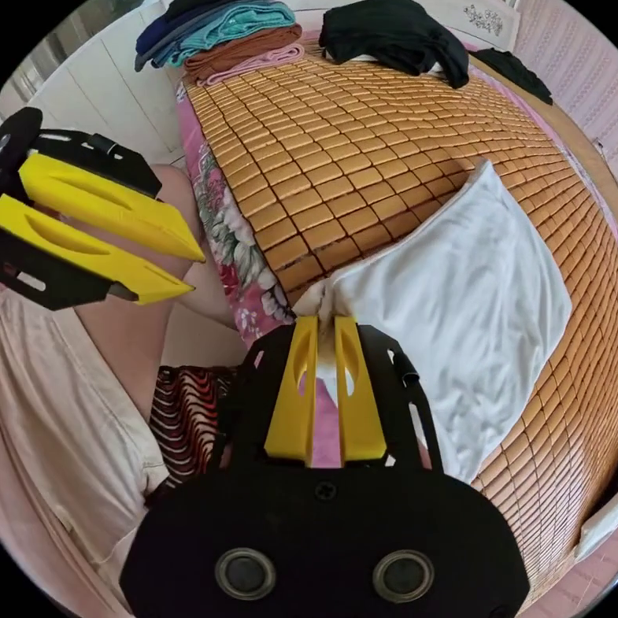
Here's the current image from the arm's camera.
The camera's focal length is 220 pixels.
Operator: Would you say the spot at 243,130 lies more than 520 mm from where the camera is?
Robot: No
Operator: Compute the depth of the spot at 498,369 in camera coordinates.
Robot: About 161 mm
Operator: So how far away from us is the spot at 259,295 in this picture?
Robot: About 200 mm
Operator: Depth reading at the spot at 441,325?
Robot: About 174 mm
Operator: how much further back is the spot at 463,242 compared to the spot at 454,443
Robot: About 33 mm
